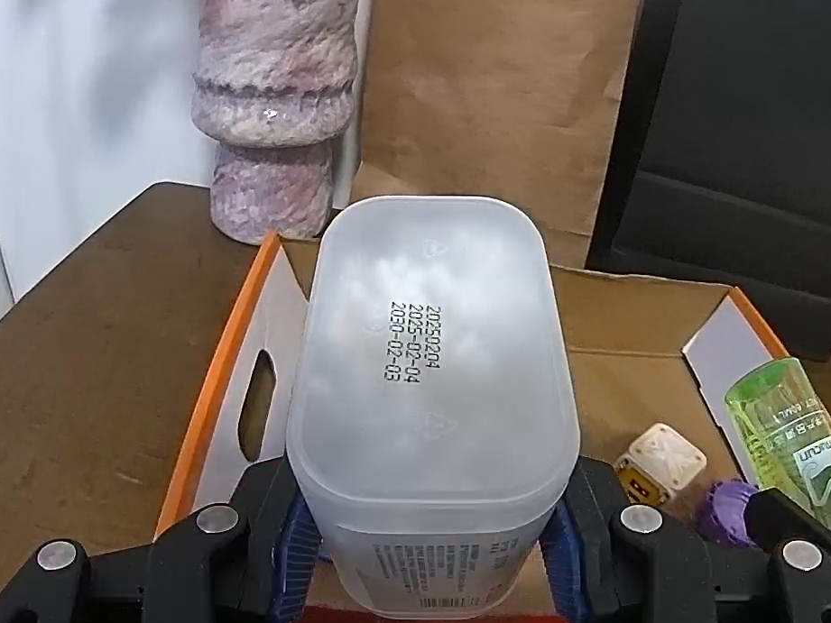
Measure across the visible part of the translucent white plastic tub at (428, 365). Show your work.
Physical span ≈ 3.9 cm
Edges: (290, 408), (576, 408)
Span in the image = 576 - 290 = 286 px
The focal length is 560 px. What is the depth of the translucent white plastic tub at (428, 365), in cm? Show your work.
Distance from the camera = focal length × physical span / span in the image = 560 × 3.9 / 286 = 7.6 cm
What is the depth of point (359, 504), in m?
0.066
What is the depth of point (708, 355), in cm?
36.3
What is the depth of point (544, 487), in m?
0.067
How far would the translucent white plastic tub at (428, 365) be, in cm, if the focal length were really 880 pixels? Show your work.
Distance from the camera = focal length × physical span / span in the image = 880 × 3.9 / 286 = 12.0 cm
